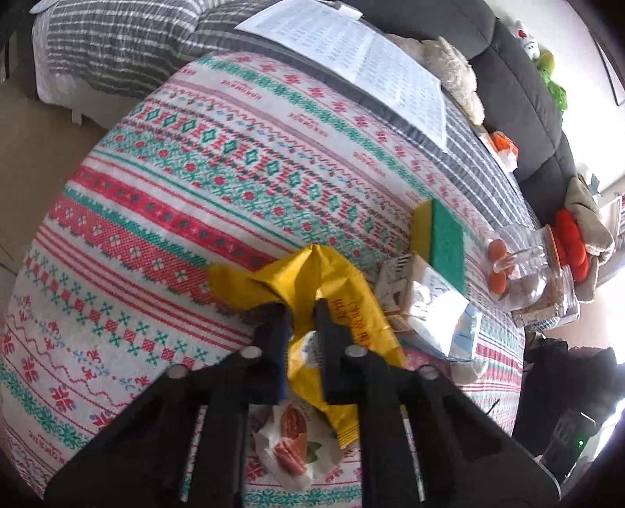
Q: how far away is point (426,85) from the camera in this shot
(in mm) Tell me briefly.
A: Its depth is about 275 millimetres.
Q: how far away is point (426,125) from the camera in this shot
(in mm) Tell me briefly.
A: Its depth is about 246 millimetres.
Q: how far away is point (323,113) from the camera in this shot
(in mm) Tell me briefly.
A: Its depth is about 209 millimetres.
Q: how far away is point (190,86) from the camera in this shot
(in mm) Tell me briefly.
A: Its depth is about 157 millimetres.
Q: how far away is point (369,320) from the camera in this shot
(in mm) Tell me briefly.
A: Its depth is about 124 millimetres.
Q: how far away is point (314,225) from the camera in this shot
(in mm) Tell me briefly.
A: Its depth is about 166 millimetres.
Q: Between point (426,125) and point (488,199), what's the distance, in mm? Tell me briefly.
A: roughly 195 millimetres
